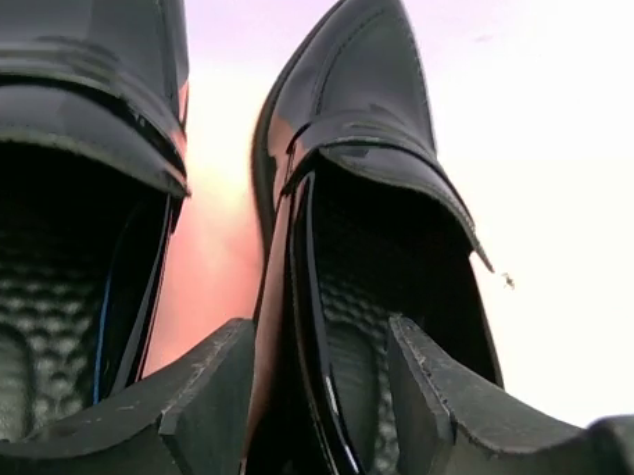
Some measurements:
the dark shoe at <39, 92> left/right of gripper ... left
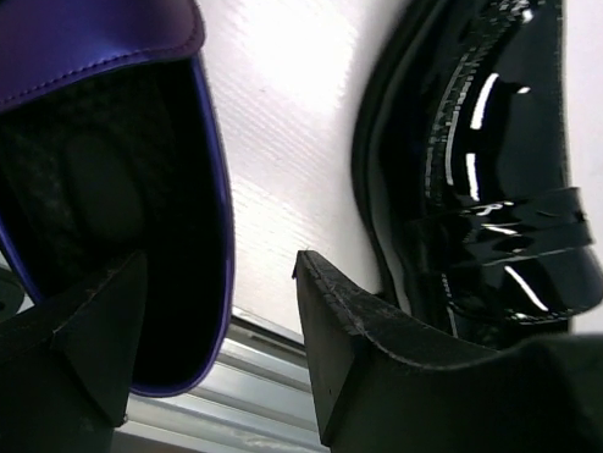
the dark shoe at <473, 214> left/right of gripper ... right
